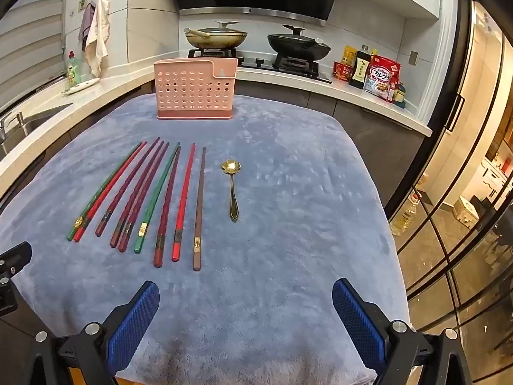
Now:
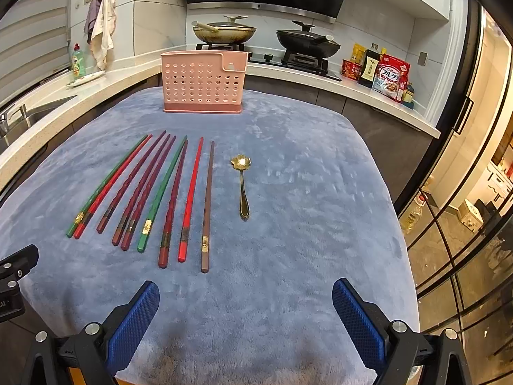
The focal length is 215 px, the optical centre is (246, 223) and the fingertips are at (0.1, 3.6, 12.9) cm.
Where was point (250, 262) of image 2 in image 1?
[239, 261]
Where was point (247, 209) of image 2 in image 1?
[236, 211]
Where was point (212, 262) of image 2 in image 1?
[203, 261]
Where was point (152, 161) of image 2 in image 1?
[146, 168]
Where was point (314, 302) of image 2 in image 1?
[301, 297]
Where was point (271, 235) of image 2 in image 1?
[260, 235]
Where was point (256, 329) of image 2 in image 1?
[246, 323]
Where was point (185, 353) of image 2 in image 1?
[179, 347]
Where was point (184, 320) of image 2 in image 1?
[179, 316]
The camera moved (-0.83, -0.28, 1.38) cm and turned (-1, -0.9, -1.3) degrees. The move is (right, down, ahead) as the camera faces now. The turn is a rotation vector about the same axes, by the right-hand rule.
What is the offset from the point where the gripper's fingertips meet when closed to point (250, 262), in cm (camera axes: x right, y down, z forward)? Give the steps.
In image 1: (239, 261)
Lens distortion: small
Without the rotation = (239, 261) rotated by (1, 0.9, 1.3) degrees = (242, 257)
Parallax in x = 242 − 250 = -8 px, too small to triangulate
Depth ≈ 21.6 cm
Right of the camera = (x − centre x) × depth / focal length = (250 − 246) × 21.6 / 215 = 0.4 cm
Down from the camera = (y − centre y) × depth / focal length = (262 − 223) × 21.6 / 215 = 3.9 cm
Offset = (right, down, depth) − fingertips = (0.4, 3.9, 21.6) − (0.1, 3.6, 12.9) = (0.3, 0.3, 8.7) cm
Between the fingers? no
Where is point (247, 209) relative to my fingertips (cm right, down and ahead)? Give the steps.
In image 1: (236, 211)
Lens distortion: small
Without the rotation = (236, 211) rotated by (1, 0.9, 1.3) degrees = (240, 207)
Parallax in x = 240 − 247 = -7 px, too small to triangulate
Depth ≈ 25.9 cm
Right of the camera = (x − centre x) × depth / focal length = (247 − 246) × 25.9 / 215 = 0.1 cm
Down from the camera = (y − centre y) × depth / focal length = (209 − 223) × 25.9 / 215 = -1.7 cm
Offset = (right, down, depth) − fingertips = (0.1, -1.7, 25.9) − (0.1, 3.6, 12.9) = (0.0, -5.3, 13.0) cm
Between the fingers? no
